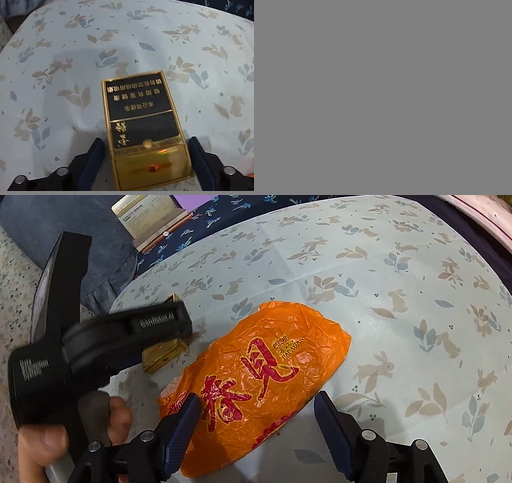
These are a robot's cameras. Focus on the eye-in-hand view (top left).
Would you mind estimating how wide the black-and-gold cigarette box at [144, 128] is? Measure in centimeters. Approx. 5.5 cm
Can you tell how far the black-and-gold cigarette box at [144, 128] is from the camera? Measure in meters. Approx. 0.114 m
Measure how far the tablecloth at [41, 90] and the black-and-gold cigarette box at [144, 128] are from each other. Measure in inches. Approx. 4.5 in
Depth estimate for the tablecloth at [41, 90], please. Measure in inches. Approx. 5.5 in
